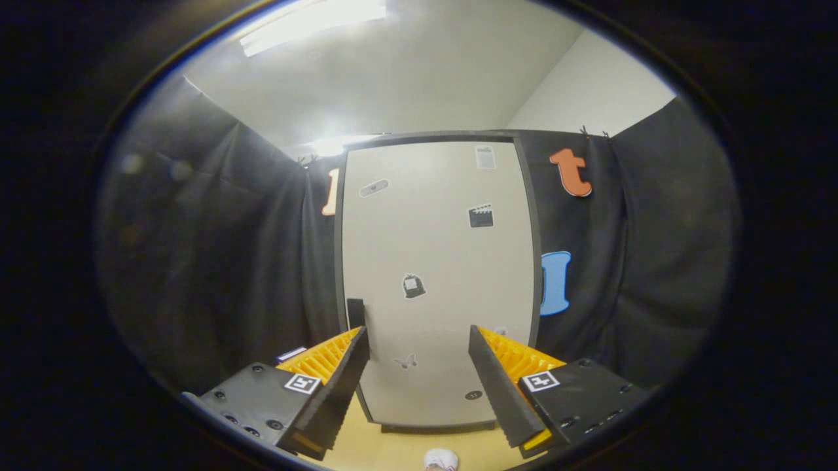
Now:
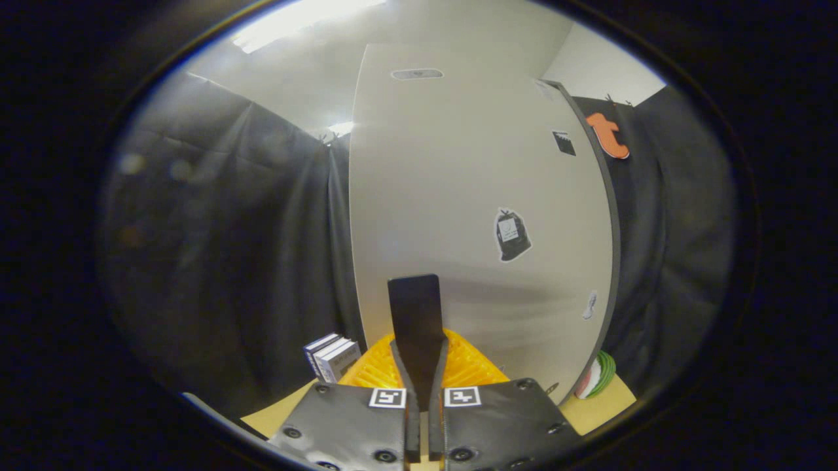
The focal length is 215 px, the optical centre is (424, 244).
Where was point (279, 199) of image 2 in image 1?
[258, 221]
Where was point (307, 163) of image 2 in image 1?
[284, 186]
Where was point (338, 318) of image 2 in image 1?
[306, 335]
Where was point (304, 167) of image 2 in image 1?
[281, 189]
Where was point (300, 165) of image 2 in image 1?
[278, 188]
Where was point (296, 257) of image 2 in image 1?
[270, 275]
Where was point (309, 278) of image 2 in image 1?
[281, 294]
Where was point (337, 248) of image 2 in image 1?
[306, 268]
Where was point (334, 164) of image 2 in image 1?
[310, 187]
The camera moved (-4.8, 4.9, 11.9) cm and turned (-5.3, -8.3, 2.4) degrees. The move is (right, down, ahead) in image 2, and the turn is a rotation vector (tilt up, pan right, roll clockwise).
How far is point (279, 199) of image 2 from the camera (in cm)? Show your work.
Same point in image 1: (258, 221)
Lens distortion: too large to triangulate
Depth ~ 73.2 cm
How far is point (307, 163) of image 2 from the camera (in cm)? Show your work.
Same point in image 1: (284, 186)
Lens distortion: too large to triangulate
Depth ~ 87.4 cm
